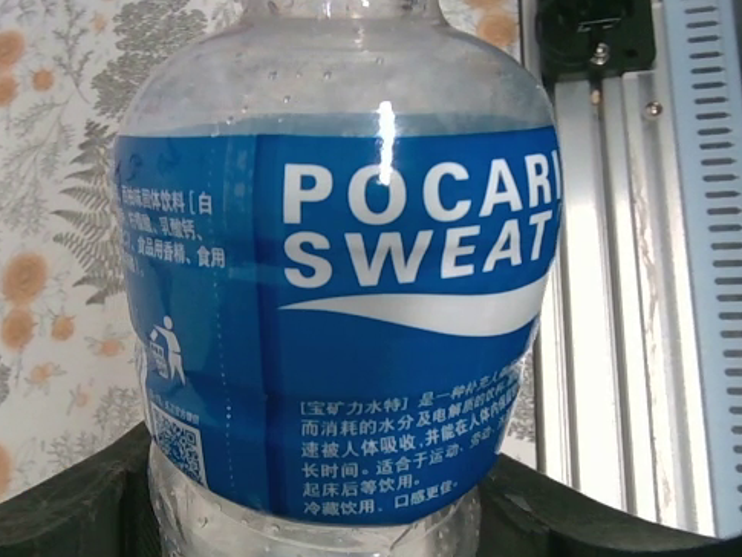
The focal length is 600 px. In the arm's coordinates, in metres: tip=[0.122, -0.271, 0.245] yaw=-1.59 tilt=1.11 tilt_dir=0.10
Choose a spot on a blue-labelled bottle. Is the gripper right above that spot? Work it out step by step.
Blue-labelled bottle: at (340, 325)
Where the gripper would land: (308, 416)
Error right in the image ≈ 0.023 m
Error up in the image ≈ 0.001 m
Image right, in the arm's axes = (cos(yaw), sin(yaw)) = (cos(-1.59), sin(-1.59)) = (-0.019, -1.000)
Image up, in the arm's axes = (-sin(yaw), cos(yaw)) = (1.000, -0.019)
Move = error right · image right + error up · image up = 0.023 · (-0.019, -1.000) + 0.001 · (1.000, -0.019) = (0.001, -0.023) m
Target = tip + move = (0.122, -0.271) + (0.001, -0.023) = (0.123, -0.294) m
Length of the move = √(0.001² + (-0.023)²) = 0.023 m
Lined up (within 0.02 m)? 0.023 ≥ 0.02, so no
